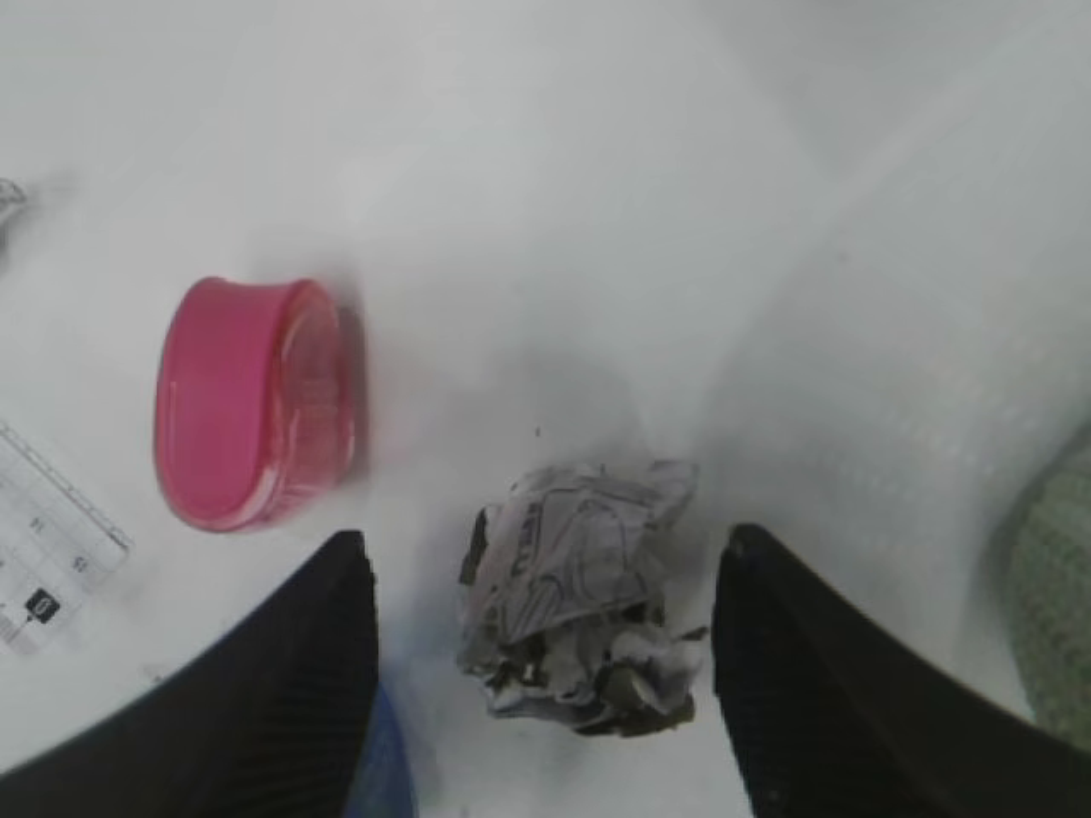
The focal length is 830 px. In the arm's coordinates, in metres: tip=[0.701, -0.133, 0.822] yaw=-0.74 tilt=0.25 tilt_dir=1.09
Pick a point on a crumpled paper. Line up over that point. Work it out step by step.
Crumpled paper: at (580, 597)
Spot straight below the gripper: (542, 537)
Offset right in the image ≈ 0.005 m
Offset up in the image ≈ -0.006 m
Image right, in the arm's axes = (cos(yaw), sin(yaw)) = (cos(-0.74), sin(-0.74)) = (0.738, -0.674)
Image up, in the arm's axes = (-sin(yaw), cos(yaw)) = (0.674, 0.738)
Move = offset right × image right + offset up × image up = 0.005 × (0.738, -0.674) + (-0.006) × (0.674, 0.738) = (0.000, -0.008) m
Target = tip + move = (0.701, -0.133) + (0.000, -0.008) = (0.701, -0.141) m
Distance to move = √(0.000² + (-0.008)²) = 0.008 m
Lined up already (within 0.02 m)? 0.008 < 0.02, so yes
